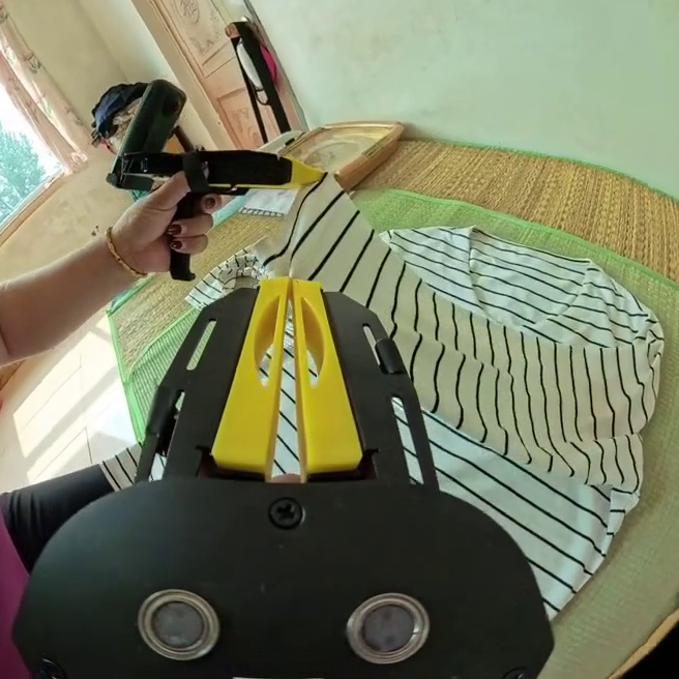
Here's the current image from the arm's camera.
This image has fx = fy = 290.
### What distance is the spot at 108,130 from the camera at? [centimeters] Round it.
approximately 111 cm

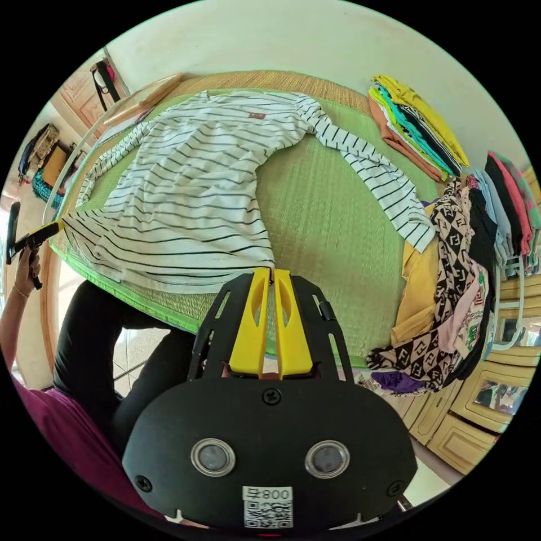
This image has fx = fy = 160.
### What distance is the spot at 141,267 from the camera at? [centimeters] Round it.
approximately 22 cm

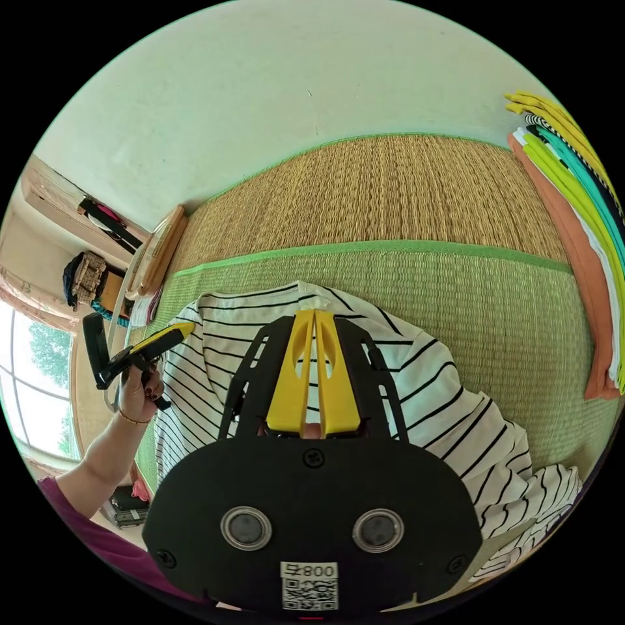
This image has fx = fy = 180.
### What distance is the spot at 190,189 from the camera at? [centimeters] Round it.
approximately 42 cm

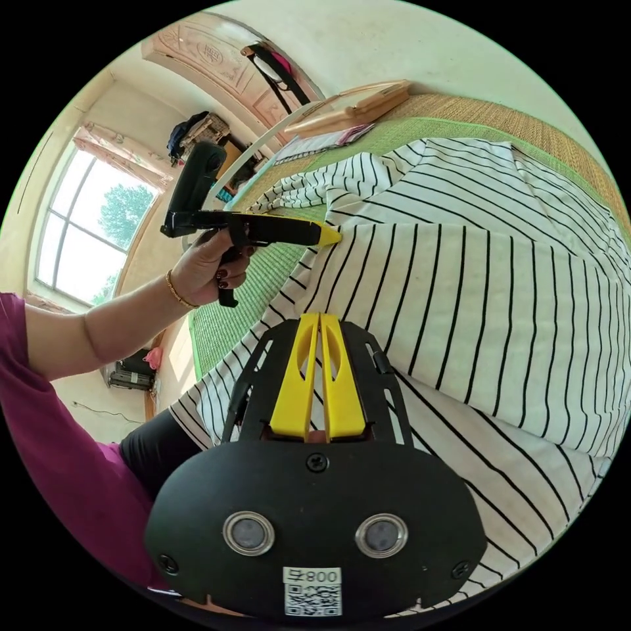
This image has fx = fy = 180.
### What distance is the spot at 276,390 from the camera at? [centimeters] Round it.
approximately 7 cm

